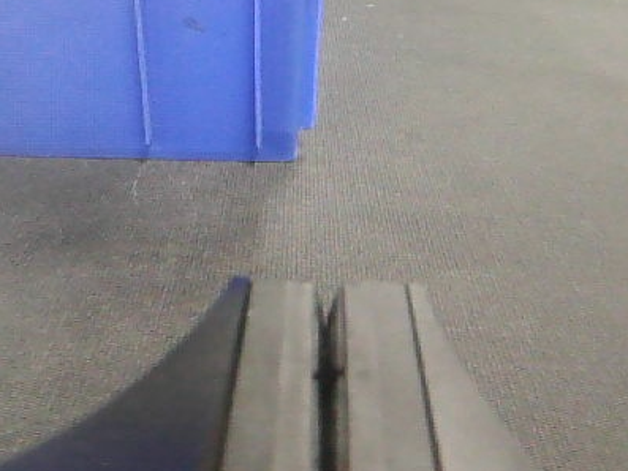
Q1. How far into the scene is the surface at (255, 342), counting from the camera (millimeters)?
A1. 100mm

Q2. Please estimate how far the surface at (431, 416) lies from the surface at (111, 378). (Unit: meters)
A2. 0.235m

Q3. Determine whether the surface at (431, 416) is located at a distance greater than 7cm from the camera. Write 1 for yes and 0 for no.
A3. 1

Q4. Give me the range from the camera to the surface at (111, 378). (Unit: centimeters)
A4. 30.6cm

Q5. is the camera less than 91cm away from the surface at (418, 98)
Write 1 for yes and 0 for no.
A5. 1

